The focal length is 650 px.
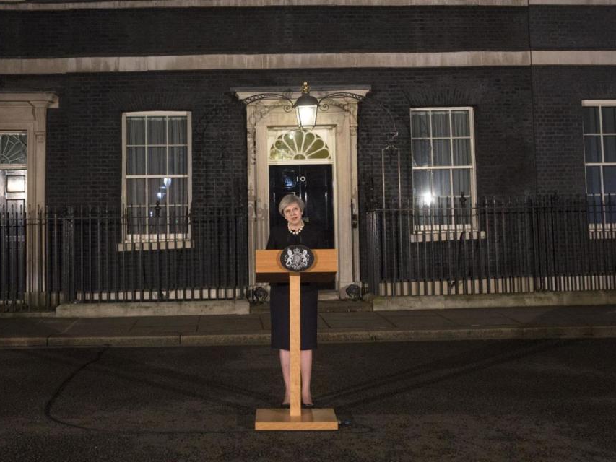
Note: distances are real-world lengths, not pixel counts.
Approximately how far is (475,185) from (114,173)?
6439 millimetres

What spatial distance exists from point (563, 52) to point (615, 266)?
3.98 meters

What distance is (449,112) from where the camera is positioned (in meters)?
11.9

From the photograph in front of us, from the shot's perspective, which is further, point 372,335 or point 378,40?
point 378,40

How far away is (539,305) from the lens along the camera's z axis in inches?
417

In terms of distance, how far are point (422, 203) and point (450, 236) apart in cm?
78

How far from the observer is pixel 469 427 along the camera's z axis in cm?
437

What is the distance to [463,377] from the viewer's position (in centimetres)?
602

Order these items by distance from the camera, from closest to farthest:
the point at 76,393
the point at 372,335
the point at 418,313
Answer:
the point at 76,393 → the point at 372,335 → the point at 418,313

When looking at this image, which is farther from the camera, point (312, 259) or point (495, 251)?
point (495, 251)

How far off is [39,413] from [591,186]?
10.5 meters

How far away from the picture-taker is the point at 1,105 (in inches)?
441

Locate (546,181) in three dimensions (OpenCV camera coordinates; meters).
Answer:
(4.26, -0.88, 11.68)

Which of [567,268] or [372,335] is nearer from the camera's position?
[372,335]

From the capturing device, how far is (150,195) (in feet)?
37.8

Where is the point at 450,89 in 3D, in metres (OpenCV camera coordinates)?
(2.57, -2.55, 11.78)

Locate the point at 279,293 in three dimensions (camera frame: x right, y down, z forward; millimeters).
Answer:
(-209, 463, 4801)

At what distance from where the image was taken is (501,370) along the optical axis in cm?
633

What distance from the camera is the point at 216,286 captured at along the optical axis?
10.9 m

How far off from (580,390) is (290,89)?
7.49m

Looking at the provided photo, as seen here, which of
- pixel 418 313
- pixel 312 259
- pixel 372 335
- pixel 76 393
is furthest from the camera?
pixel 418 313

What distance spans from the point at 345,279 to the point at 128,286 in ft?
12.4

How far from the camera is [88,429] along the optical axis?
14.2 ft
